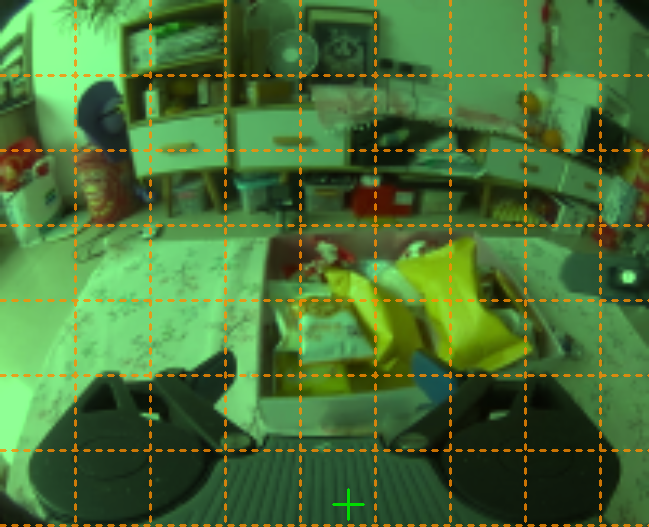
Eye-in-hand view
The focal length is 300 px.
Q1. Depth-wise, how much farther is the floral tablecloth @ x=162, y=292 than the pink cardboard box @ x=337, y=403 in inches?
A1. 5.0

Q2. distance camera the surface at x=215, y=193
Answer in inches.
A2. 40.8

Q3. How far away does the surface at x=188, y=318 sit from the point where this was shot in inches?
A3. 11.1

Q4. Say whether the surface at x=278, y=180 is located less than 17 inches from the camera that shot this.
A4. No.

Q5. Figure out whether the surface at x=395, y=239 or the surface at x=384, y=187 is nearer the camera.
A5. surface at x=395, y=239

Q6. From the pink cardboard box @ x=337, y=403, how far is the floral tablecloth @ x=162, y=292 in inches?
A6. 9.4

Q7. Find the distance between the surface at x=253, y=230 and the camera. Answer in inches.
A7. 40.1

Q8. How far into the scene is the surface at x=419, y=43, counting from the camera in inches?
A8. 36.2

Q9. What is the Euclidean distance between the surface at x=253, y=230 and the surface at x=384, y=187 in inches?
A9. 19.4

